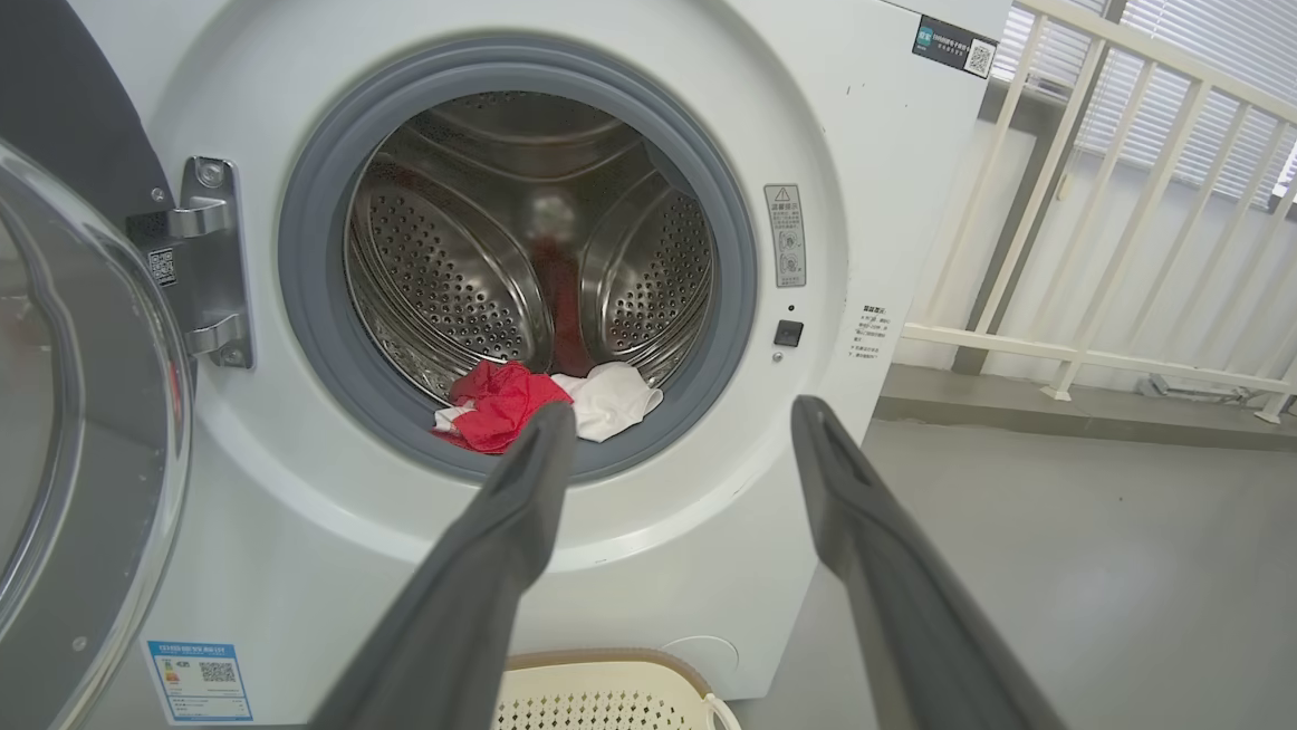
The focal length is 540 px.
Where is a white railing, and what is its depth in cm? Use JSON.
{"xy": [1258, 361], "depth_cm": 196.1}
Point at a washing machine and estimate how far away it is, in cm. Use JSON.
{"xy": [558, 151], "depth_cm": 68.5}
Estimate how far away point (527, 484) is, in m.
0.08
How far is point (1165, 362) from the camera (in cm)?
184.1
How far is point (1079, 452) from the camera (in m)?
1.54
